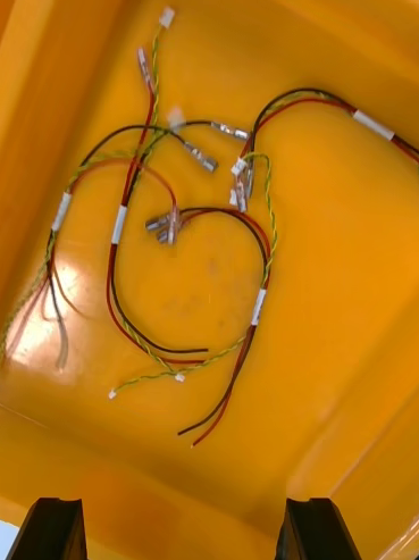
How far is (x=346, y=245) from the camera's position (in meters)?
0.267

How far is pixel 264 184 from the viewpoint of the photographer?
0.258 meters

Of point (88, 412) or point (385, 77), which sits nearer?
point (385, 77)

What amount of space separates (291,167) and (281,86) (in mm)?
43

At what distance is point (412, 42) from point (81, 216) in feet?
0.629

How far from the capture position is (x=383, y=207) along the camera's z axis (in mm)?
260

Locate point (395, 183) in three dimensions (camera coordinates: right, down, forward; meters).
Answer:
(0.104, -0.054, 0.256)

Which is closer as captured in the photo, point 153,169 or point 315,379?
point 153,169

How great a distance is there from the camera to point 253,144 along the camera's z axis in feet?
0.808

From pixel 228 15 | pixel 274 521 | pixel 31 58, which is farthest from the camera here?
pixel 274 521

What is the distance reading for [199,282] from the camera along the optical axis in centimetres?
27.5

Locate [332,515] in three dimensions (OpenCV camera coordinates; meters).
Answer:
(0.027, 0.051, 0.096)

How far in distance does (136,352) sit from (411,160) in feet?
0.647

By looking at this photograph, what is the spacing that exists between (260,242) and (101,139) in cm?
10.9

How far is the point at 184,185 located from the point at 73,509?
195 mm

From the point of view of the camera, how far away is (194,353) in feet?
0.945

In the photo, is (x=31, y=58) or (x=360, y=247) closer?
(x=31, y=58)

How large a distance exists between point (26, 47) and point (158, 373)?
19.6 centimetres

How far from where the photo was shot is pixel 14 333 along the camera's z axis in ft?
0.943

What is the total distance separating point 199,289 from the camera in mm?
276

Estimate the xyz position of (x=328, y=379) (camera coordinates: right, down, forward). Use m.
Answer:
(0.076, 0.064, 0.290)

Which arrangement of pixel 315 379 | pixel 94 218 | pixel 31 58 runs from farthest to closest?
1. pixel 315 379
2. pixel 94 218
3. pixel 31 58

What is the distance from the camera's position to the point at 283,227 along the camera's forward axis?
0.868ft
